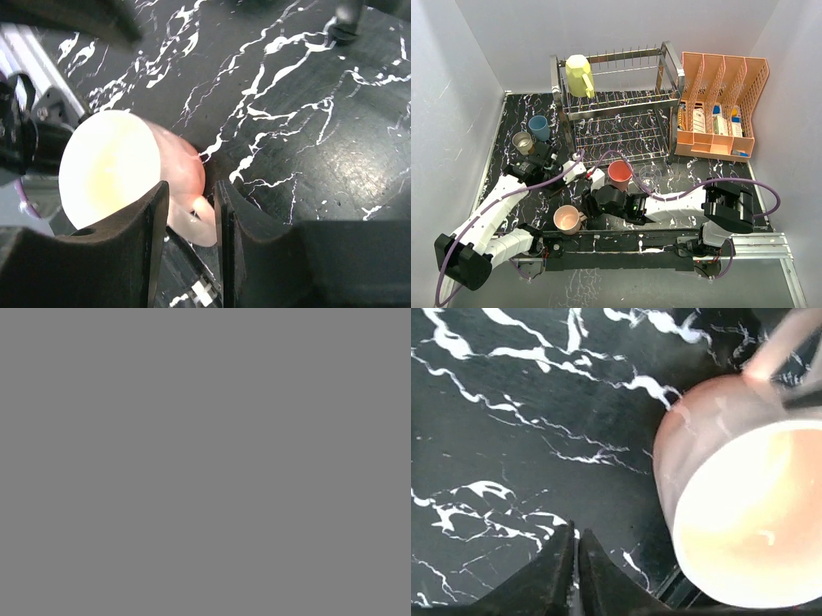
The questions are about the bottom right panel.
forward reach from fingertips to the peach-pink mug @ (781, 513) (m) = 0.05
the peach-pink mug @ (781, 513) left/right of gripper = right
